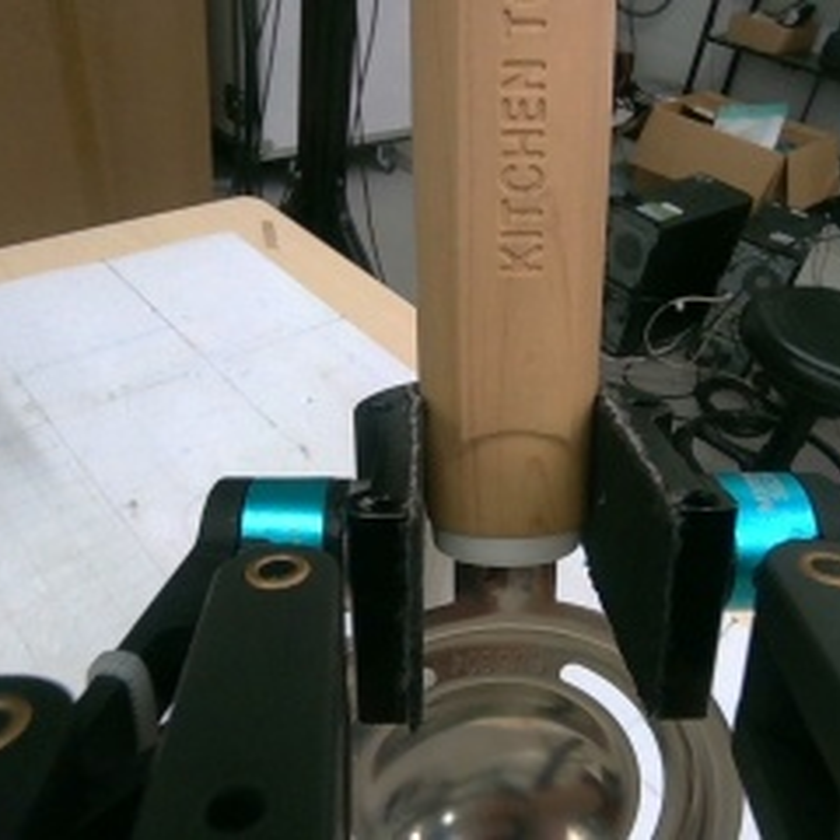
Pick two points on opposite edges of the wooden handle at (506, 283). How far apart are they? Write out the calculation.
Real size: about 2.2 cm
Endpoints: (421, 283), (600, 283)
Size in pixels = 600 - 421 = 179 px
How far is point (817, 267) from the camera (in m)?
2.512
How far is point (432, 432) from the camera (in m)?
0.098
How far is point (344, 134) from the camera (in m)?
1.532
